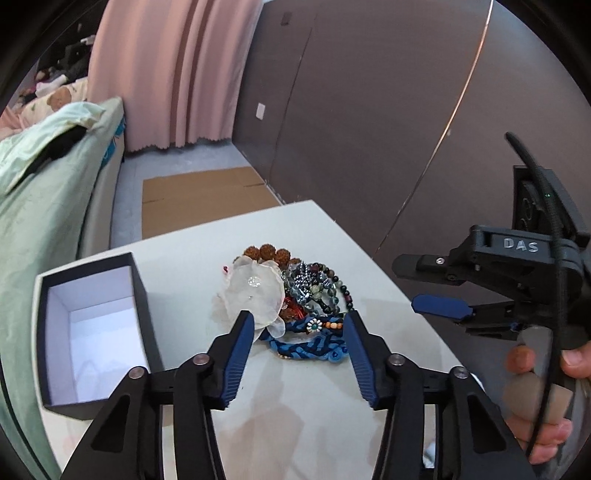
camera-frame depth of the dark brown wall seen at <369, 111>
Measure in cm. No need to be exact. About 58 centimeters.
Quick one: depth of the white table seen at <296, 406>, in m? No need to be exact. Its depth is about 0.16 meters.
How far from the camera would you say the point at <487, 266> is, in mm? Around 95 millimeters.
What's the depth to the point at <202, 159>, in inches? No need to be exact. About 51 inches from the camera.
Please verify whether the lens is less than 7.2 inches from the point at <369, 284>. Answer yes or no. no
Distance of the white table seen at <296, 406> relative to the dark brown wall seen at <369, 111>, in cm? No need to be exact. I'd say 75 centimeters.
